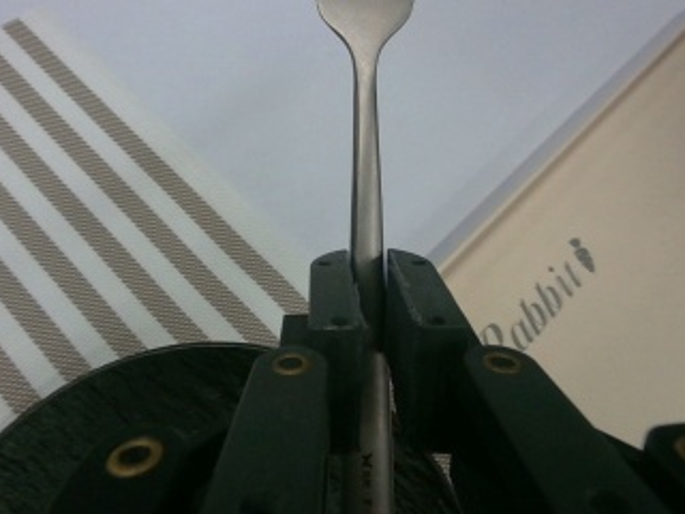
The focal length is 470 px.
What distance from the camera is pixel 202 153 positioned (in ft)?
0.829

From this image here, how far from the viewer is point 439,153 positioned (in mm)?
271

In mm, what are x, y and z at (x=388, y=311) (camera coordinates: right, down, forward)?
(9, 10, 90)

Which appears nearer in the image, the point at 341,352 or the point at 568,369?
the point at 341,352

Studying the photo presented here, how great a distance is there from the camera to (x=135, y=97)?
261 millimetres

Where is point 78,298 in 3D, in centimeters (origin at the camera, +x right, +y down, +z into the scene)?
(-12.4, 2.0, 21.3)

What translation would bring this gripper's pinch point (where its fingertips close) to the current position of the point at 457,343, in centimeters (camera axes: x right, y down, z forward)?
(1.1, 0.6, -4.2)

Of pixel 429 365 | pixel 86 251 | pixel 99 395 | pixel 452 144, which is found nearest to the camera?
pixel 429 365

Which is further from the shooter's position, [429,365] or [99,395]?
[99,395]

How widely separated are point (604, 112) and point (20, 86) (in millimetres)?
342

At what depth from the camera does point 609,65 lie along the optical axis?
31.2cm

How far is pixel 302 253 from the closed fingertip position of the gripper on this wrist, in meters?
0.126

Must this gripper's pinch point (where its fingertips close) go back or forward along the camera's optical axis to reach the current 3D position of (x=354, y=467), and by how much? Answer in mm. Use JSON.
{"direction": "back", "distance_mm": 29}

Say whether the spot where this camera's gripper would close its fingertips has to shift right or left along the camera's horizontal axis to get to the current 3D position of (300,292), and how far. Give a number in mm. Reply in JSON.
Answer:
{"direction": "left", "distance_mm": 27}

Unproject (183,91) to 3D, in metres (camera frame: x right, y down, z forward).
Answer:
(-0.093, -0.097, 0.267)

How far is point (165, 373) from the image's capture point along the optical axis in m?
0.186

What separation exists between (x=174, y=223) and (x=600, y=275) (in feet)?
0.735

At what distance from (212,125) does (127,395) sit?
152 millimetres

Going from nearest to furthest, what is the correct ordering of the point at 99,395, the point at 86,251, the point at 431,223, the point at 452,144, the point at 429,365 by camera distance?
1. the point at 429,365
2. the point at 99,395
3. the point at 86,251
4. the point at 431,223
5. the point at 452,144

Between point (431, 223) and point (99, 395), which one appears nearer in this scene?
point (99, 395)

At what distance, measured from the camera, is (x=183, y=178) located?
0.245 metres

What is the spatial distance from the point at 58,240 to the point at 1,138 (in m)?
0.072

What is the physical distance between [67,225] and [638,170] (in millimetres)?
318

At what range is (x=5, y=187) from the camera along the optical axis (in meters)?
0.231

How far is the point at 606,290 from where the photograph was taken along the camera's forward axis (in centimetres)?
24.5

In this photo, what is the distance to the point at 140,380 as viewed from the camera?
0.603ft

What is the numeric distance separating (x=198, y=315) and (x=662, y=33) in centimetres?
35.9
